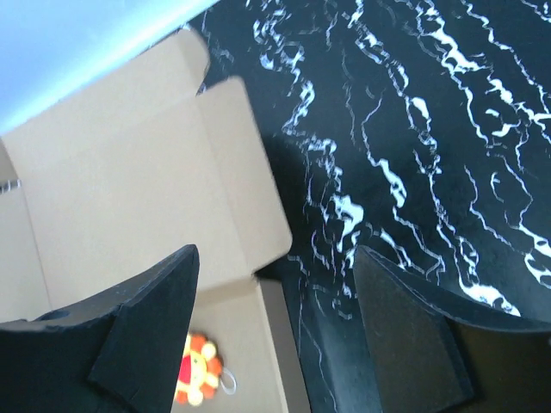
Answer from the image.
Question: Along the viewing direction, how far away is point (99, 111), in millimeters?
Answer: 354

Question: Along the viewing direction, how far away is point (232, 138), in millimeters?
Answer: 309

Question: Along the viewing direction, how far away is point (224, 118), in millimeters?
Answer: 310

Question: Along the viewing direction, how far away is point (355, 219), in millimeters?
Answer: 343

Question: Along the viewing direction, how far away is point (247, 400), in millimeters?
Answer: 344

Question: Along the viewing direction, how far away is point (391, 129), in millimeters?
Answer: 349

